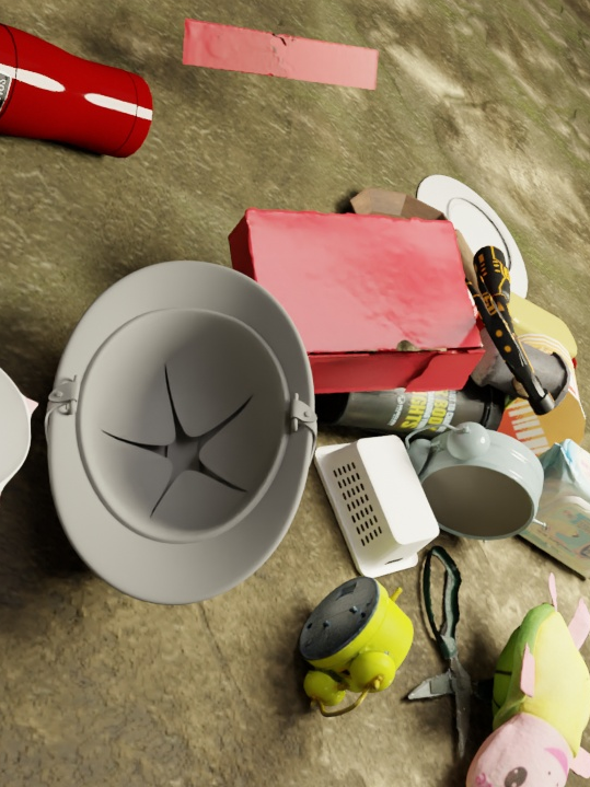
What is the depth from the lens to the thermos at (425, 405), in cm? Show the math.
Edges: (316, 411), (511, 397)
Physical size across the line of sight ≈ 19.3 cm
Size in the image = √((511 − 316)² + (411 − 397)²) = 196 px
Focal length ≈ 1000 px
Depth = focal length × physical size / size in the image = 1000 × 19.3 / 196 = 98.5 cm
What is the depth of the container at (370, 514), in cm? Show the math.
Edges: (354, 441), (405, 569)
Physical size across the line of sight ≈ 12.6 cm
Size in the image = √((405 − 354)² + (569 − 441)²) = 138 px
Depth = focal length × physical size / size in the image = 1000 × 12.6 / 138 = 91.3 cm
